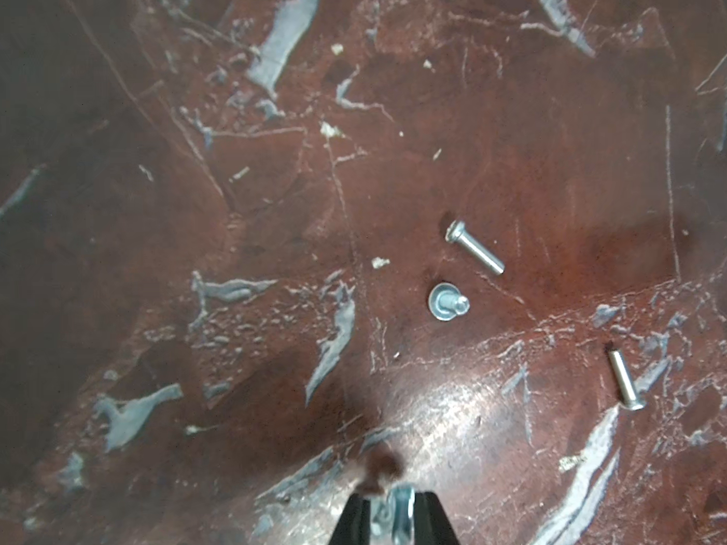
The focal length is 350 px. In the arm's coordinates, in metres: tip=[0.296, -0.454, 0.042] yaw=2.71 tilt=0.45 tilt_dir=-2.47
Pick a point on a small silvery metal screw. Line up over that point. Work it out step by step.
Small silvery metal screw: pixel (400, 516)
Going straight down, the gripper lands at: (376, 463)
Offset right in the image ≈ 0.009 m
Offset up in the image ≈ -0.019 m
Image right, in the arm's axes = (cos(yaw), sin(yaw)) = (cos(2.71), sin(2.71)) = (-0.908, 0.418)
Image up, in the arm's axes = (-sin(yaw), cos(yaw)) = (-0.418, -0.908)
Move = offset right × image right + offset up × image up = 0.009 × (-0.908, 0.418) + (-0.019) × (-0.418, -0.908) = (0.000, 0.021) m
New position = tip + move = (0.296, -0.454) + (0.000, 0.021) = (0.296, -0.433) m
Length of the move = √(0.000² + 0.021²) = 0.021 m
Lined up before the move (within 0.02 m)? 0.021 ≥ 0.02, so no
